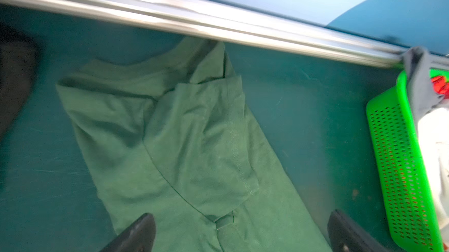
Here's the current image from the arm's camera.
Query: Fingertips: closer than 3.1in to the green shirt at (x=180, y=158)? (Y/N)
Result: N
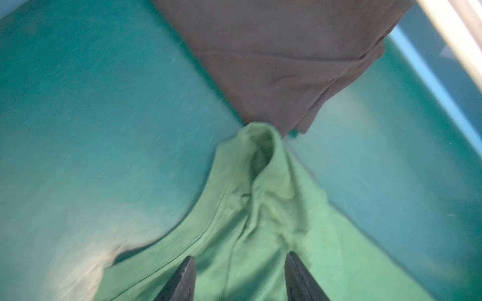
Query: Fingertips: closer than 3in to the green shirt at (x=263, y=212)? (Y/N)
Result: N
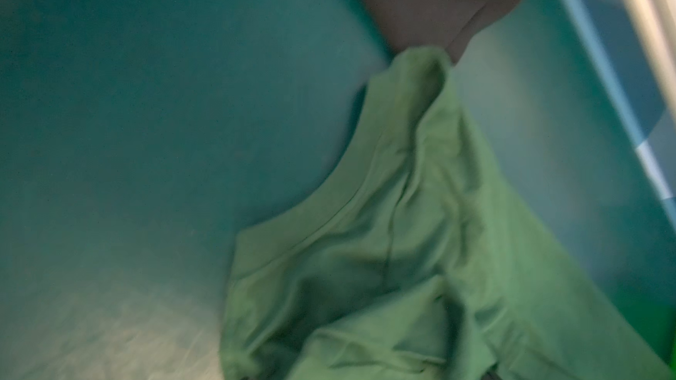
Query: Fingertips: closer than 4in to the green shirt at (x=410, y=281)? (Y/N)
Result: N
